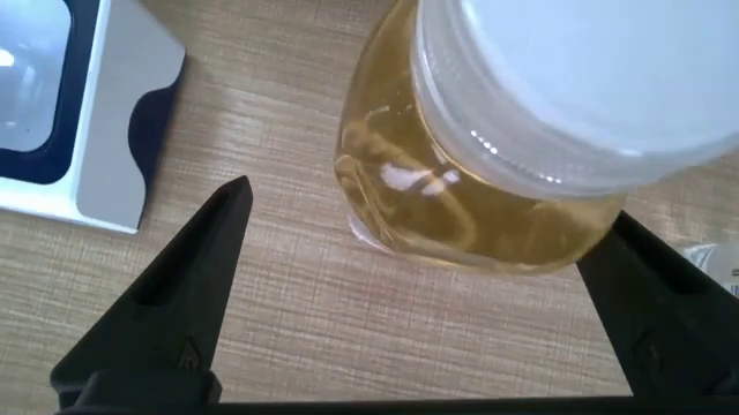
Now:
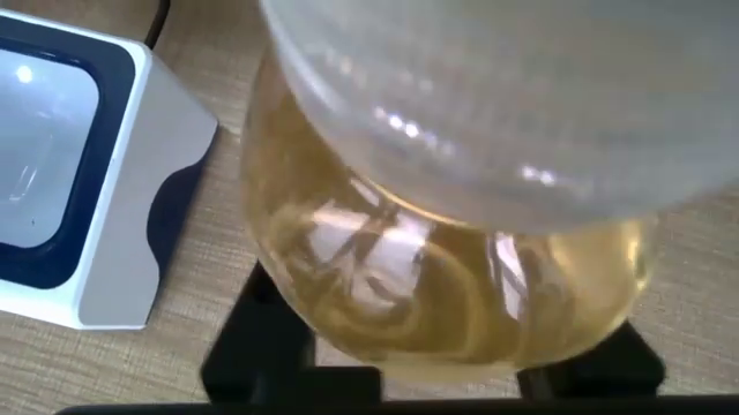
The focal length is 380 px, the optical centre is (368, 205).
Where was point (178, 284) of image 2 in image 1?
[163, 196]
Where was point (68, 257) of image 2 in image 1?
[61, 158]
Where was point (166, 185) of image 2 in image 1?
[142, 102]
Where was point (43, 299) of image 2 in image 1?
[42, 192]
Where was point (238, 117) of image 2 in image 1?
[204, 46]
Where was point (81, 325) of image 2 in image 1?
[80, 216]
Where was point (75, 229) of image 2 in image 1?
[64, 136]
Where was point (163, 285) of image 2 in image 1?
[149, 197]
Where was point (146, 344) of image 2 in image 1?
[140, 248]
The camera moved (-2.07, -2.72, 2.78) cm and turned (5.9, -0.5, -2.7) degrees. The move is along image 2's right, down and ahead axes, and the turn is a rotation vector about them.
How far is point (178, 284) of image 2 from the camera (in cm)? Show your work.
Match in image 1: (163, 196)
Lens distortion: small
Without the rotation = (163, 196) rotated by (-5.9, 0.5, 2.7) degrees = (167, 226)
Shift in y = 226 - 284 = -58 px
Pixels from centre = 226 - 205 = 21 px
Depth = (focal length * move down - pixels from centre * move ahead) / shift = (380 * (-2.72) - 21 * 2.78) / (-58) = (-1033.6 - 58.38) / (-58) = -1091.98 / (-58) = 18.8 cm
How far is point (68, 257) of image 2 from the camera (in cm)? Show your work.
Match in image 1: (61, 158)
Lens distortion: small
Without the rotation = (61, 158) rotated by (-5.9, 0.5, 2.7) degrees = (71, 183)
Shift in y = 183 - 257 = -74 px
Pixels from centre = 183 - 205 = -22 px
Depth = (focal length * move down - pixels from centre * move ahead) / shift = (380 * (-2.72) - (-22) * 2.78) / (-74) = (-1033.6 - (-61.16)) / (-74) = -972.44 / (-74) = 13.1 cm
